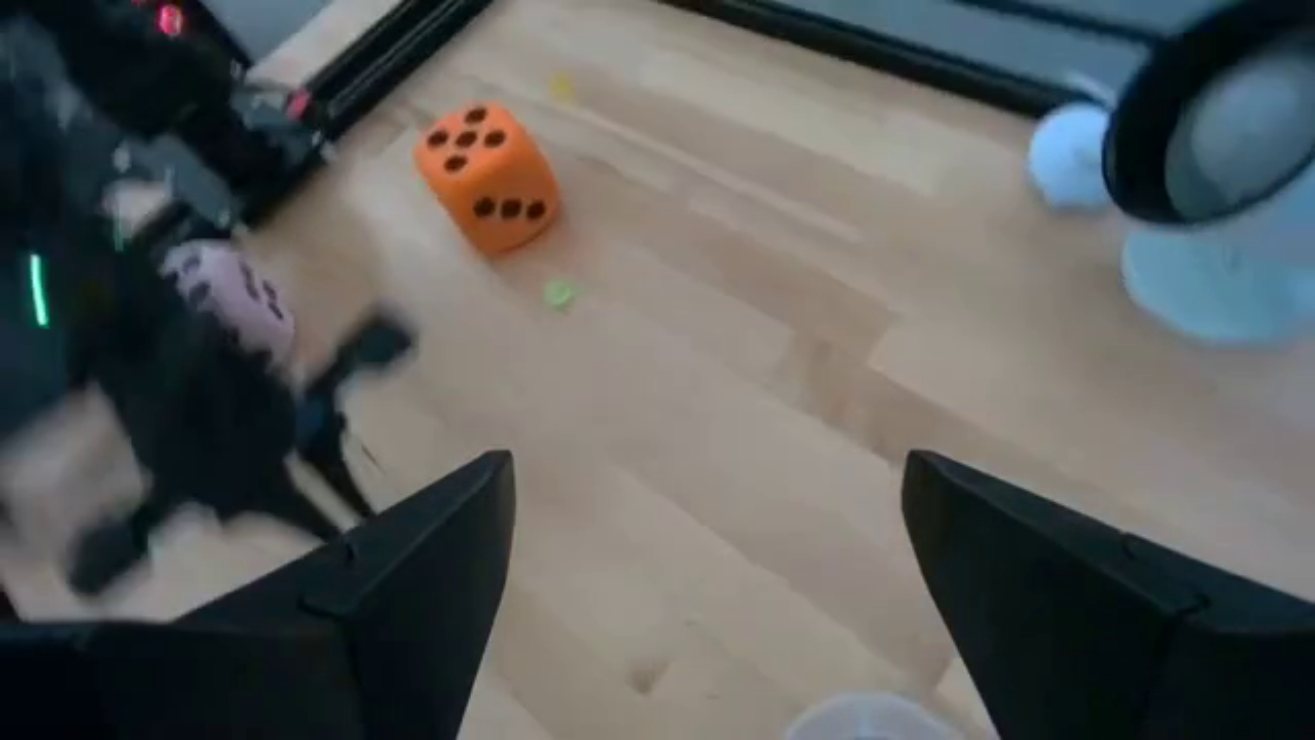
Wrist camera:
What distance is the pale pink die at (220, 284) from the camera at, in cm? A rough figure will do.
It's about 46 cm away.
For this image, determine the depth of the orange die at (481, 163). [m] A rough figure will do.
I'd say 0.46 m.
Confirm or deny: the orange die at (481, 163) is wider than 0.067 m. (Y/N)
Y.
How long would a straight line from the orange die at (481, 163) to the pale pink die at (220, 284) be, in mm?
approx 201 mm
